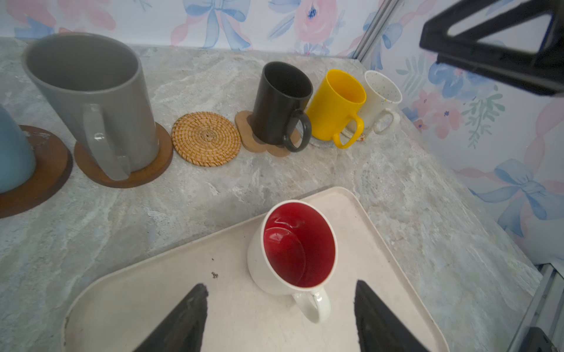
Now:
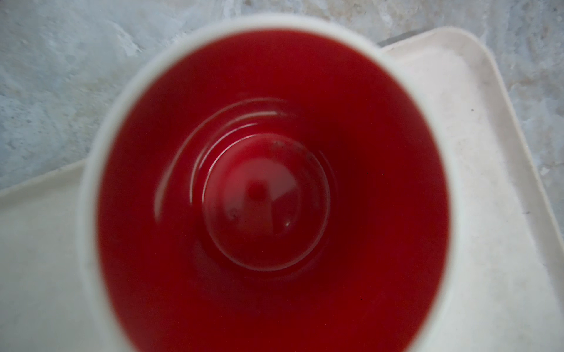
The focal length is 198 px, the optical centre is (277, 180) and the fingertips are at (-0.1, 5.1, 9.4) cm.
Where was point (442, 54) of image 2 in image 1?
[338, 195]
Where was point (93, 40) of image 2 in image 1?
[199, 189]
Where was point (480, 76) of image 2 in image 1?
[354, 204]
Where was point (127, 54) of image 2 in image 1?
[213, 194]
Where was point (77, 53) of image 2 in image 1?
[192, 194]
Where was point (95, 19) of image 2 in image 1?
[201, 181]
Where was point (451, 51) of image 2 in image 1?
[341, 194]
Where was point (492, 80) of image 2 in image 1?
[359, 206]
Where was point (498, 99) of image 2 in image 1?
[363, 213]
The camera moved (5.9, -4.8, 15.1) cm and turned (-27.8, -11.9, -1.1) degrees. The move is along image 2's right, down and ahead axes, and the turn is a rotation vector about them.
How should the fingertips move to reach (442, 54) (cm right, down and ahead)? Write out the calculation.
Match in image 1: (338, 195)
Lens distortion: small
Without the rotation = (338, 195) rotated by (27.8, 11.9, 1.1) degrees = (396, 92)
Shift in x = 396 - 442 = -46 px
Pixels from centre = 396 - 277 = 119 px
Depth = (focal length * move right - pixels from centre * move ahead) / shift = (198 * 5.9 - 119 * 15.1) / (-46) = (1168.2 - 1796.9) / (-46) = -628.7 / (-46) = 13.7 cm
Right of the camera ≈ 11.4 cm
Down from the camera ≈ -8.2 cm
Offset = (right, down, depth) - fingertips = (11.4, -8.2, 13.7) - (-0.1, 5.1, 9.4) = (11.5, -13.3, 4.3) cm
Is that point where the fingertips would close? no
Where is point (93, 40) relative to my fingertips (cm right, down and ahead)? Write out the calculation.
Match in image 1: (199, 189)
Lens distortion: small
Without the rotation = (199, 189) rotated by (27.8, 11.9, 1.1) degrees = (240, 88)
Shift in x = 240 - 93 = 147 px
Pixels from centre = 240 - 277 = -37 px
Depth = (focal length * move right - pixels from centre * move ahead) / shift = (198 * 5.9 - (-37) * 15.1) / 147 = (1168.2 - (-558.7)) / 147 = 1726.9 / 147 = 11.7 cm
Right of the camera ≈ -10.9 cm
Down from the camera ≈ -7.8 cm
Offset = (right, down, depth) - fingertips = (-10.9, -7.8, 11.7) - (-0.1, 5.1, 9.4) = (-10.8, -12.9, 2.3) cm
Is that point where the fingertips would close? no
